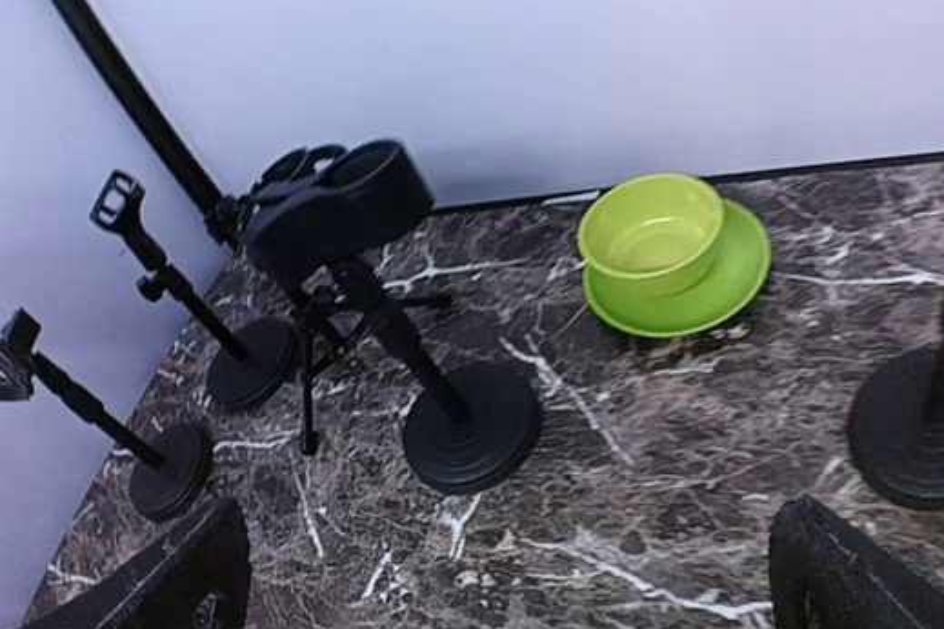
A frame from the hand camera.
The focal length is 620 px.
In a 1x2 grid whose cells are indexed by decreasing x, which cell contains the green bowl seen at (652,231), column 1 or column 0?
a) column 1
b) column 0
b) column 0

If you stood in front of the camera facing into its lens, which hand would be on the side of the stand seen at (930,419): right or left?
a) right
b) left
b) left

